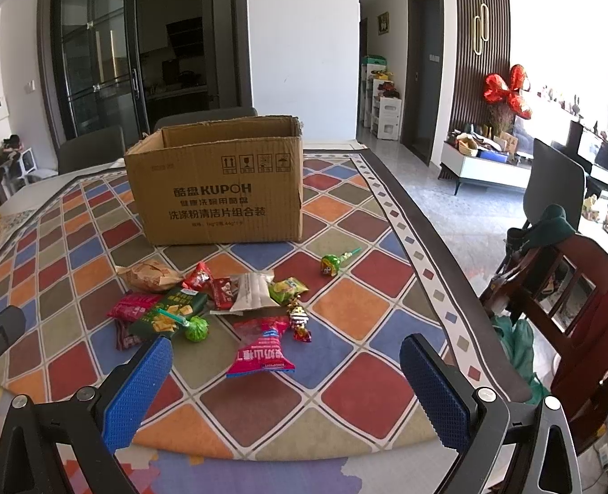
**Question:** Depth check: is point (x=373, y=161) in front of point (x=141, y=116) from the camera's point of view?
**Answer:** Yep

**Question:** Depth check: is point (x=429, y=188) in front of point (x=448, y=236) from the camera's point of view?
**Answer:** Nope

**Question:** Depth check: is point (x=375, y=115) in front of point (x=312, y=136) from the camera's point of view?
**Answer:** Nope

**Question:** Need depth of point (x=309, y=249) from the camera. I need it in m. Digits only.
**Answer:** 0.37

